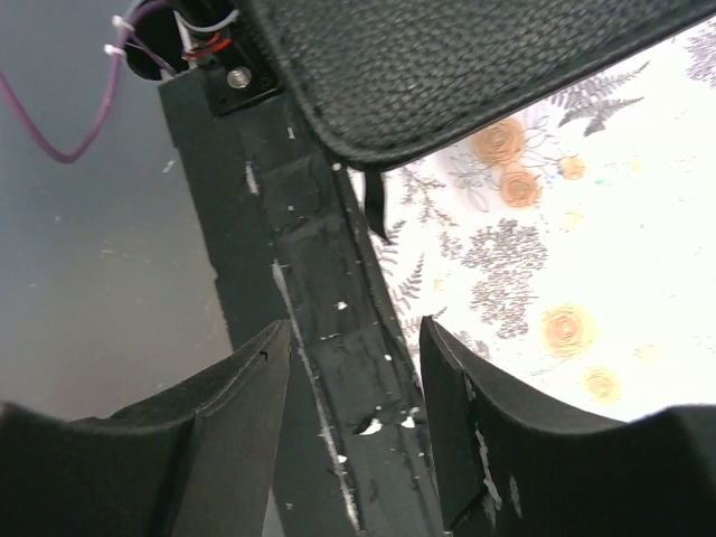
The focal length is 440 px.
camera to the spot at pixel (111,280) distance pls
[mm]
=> 380 mm or so.
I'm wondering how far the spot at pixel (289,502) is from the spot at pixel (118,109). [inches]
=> About 14.7 in, straight-line.
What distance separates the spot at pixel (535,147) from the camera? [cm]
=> 32.2 cm, roughly.
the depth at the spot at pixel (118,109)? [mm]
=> About 402 mm from the camera.
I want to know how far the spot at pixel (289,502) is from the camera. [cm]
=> Somewhere near 32.4 cm.
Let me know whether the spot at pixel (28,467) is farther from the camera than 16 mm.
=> yes
